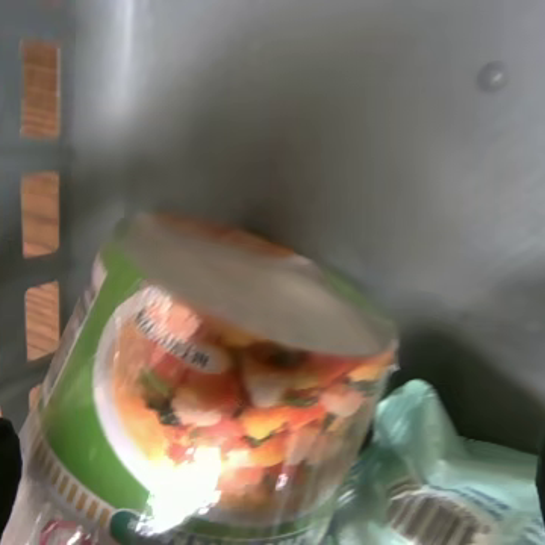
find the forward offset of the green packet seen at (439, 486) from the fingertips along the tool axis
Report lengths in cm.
1.2 centimeters.

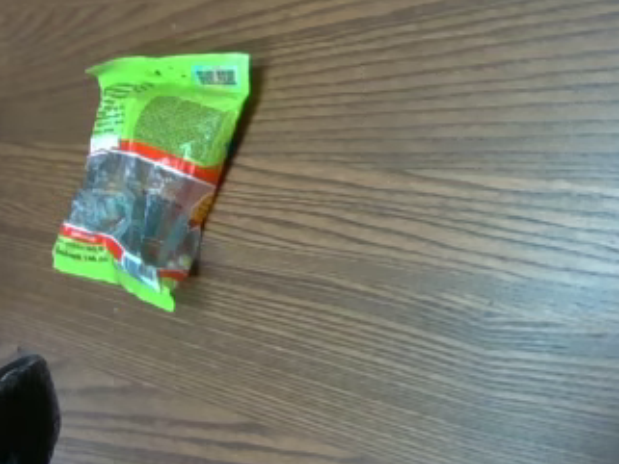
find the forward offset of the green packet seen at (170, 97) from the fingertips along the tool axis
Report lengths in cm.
33.6 centimeters.

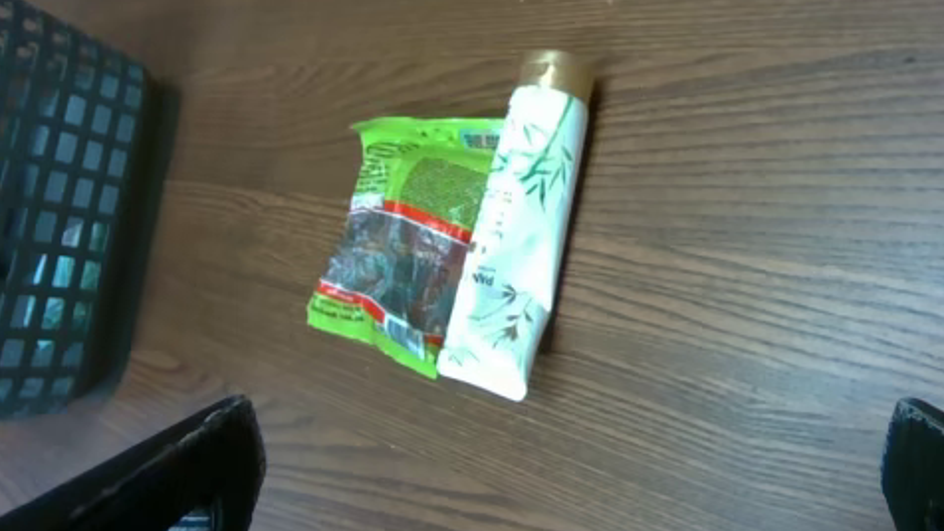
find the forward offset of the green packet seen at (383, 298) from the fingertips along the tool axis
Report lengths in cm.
29.1 centimeters.

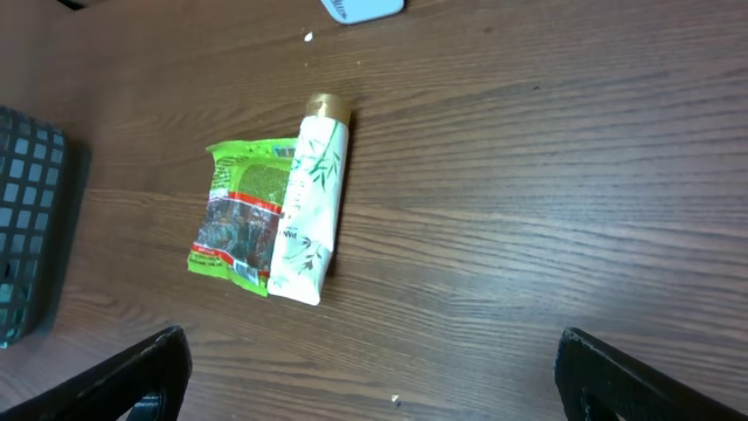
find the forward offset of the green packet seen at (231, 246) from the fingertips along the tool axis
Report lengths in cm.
29.8 centimeters.

